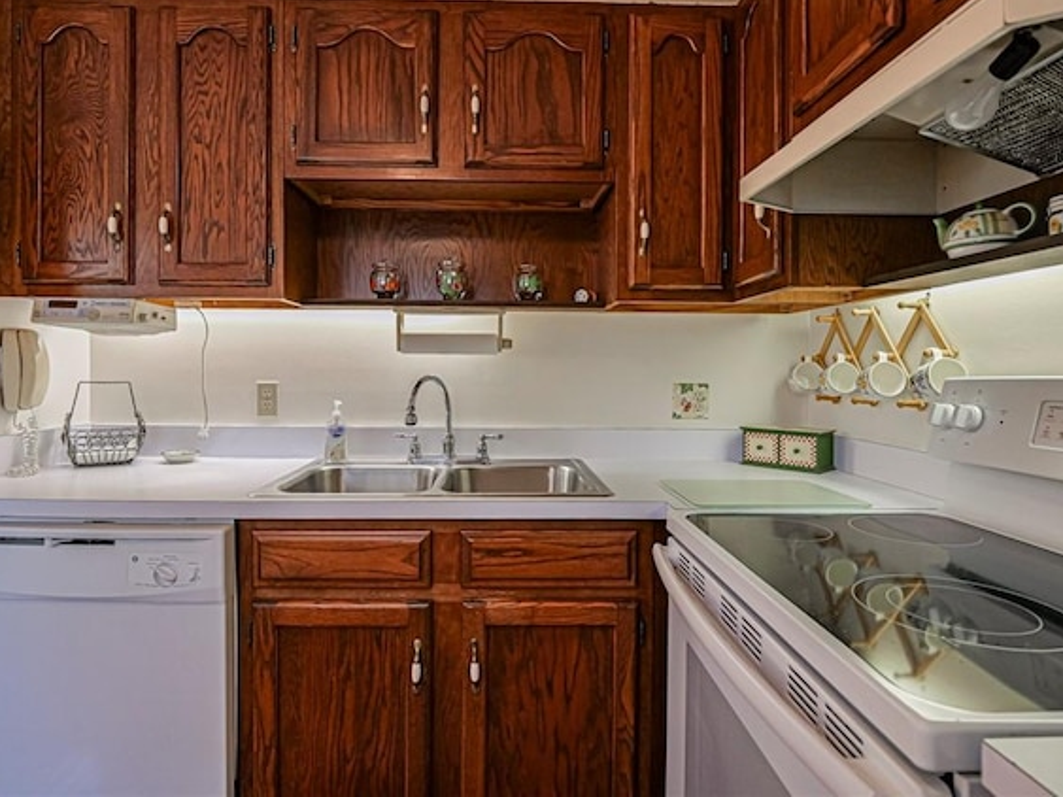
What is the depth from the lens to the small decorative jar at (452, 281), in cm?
197.7
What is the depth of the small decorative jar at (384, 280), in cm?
196.5
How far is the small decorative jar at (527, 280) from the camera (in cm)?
199.4
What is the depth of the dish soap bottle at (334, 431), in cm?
194.1
